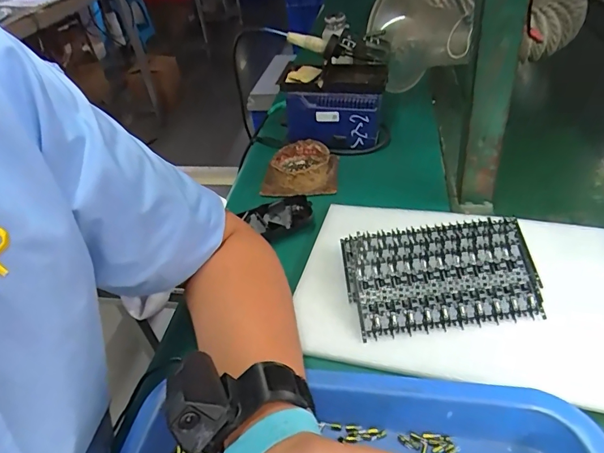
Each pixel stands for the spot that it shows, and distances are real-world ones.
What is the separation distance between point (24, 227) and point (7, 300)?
0.04 m

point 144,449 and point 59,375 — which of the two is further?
point 144,449

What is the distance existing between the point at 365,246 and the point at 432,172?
0.782ft

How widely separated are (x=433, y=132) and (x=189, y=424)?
0.59 meters

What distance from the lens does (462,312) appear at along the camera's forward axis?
39.6 centimetres

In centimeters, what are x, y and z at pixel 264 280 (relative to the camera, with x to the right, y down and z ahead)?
(-3.4, 4.9, 39.1)

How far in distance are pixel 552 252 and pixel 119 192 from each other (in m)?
0.44

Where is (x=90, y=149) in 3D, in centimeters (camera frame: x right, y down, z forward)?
(-14.0, -5.1, 27.9)

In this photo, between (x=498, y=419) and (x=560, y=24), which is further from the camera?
(x=560, y=24)

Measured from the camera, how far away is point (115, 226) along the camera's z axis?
0.972 feet

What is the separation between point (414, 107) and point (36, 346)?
0.69 m

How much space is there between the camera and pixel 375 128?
0.64m

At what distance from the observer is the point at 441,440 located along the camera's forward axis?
326mm

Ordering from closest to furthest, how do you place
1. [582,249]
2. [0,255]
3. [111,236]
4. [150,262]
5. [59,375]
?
[0,255] → [59,375] → [111,236] → [150,262] → [582,249]

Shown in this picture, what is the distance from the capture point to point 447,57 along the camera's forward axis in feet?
2.11

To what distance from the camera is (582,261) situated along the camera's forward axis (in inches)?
17.59

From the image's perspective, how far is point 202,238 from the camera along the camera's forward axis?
0.36 metres

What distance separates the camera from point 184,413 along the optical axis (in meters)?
0.23

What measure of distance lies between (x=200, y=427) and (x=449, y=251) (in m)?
0.29

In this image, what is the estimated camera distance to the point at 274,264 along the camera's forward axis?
0.40 meters

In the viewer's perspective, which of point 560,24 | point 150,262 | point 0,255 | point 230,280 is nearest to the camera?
point 0,255

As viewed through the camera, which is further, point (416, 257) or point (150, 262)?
point (416, 257)

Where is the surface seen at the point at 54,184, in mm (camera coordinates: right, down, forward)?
(-147, -25, 251)
